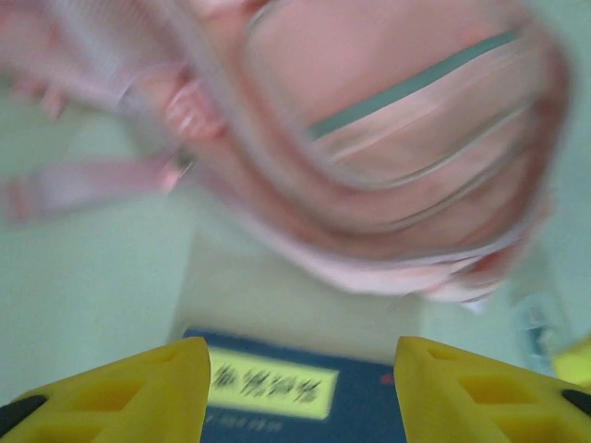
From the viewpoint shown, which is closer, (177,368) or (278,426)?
(177,368)

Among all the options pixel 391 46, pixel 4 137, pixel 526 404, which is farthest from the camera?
pixel 391 46

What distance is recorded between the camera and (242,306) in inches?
9.73

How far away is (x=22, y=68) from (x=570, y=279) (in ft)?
1.649

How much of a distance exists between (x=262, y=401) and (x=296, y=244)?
0.102m

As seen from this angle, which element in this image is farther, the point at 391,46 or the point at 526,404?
the point at 391,46

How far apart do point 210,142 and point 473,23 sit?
0.242 meters

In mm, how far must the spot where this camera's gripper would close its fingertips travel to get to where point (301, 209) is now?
146

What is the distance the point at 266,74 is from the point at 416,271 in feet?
0.532

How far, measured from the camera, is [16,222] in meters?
0.210

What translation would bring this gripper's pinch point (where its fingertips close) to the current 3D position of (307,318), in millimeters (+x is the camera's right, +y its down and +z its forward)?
(7, 37, 169)

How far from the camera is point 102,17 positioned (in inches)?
8.52

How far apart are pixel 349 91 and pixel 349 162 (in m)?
0.048

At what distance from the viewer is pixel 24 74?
22.3 cm

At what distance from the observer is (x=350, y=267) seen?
0.791ft

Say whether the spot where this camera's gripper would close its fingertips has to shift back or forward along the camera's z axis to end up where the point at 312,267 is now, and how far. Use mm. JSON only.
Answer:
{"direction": "forward", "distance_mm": 150}

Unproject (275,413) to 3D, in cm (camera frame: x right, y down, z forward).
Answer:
(-1.3, 12.4, 23.1)

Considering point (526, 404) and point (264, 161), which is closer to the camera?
point (526, 404)

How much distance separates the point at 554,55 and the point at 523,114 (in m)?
0.075

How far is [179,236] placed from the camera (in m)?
0.241

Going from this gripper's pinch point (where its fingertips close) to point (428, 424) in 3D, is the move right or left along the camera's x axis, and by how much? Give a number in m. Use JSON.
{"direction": "right", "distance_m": 0.025}

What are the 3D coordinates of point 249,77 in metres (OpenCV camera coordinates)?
(-0.029, -0.089, 0.228)

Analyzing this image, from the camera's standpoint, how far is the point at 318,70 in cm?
23.4

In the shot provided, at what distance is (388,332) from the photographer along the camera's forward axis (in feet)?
0.930

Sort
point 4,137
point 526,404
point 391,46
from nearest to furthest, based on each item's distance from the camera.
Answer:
point 526,404 → point 4,137 → point 391,46

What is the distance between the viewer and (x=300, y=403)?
0.238 metres

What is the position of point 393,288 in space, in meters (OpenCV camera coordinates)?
(0.069, 0.049, 0.257)
